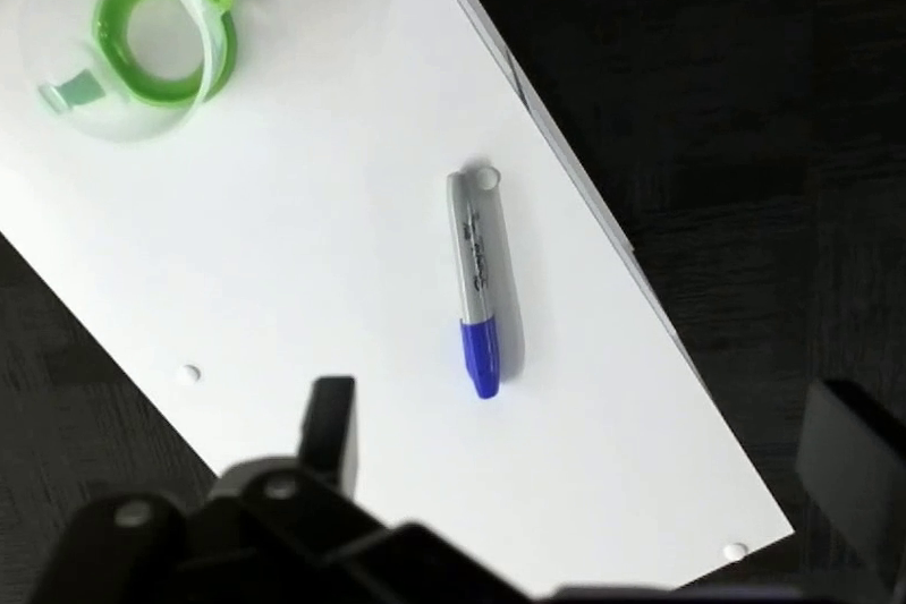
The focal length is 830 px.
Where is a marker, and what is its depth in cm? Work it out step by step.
Position in the image: (480, 325)
Edges: (463, 174), (485, 398)
Size in the image = sqrt((485 - 463)^2 + (398 - 174)^2) = 225 px
Actual size ≈ 13.2 cm
Distance from the camera = focal length * actual size / size in the image = 830 * 13.2 / 225 = 48.7 cm
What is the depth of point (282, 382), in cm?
52.1
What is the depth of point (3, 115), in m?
0.47
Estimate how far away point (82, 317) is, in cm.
51.2
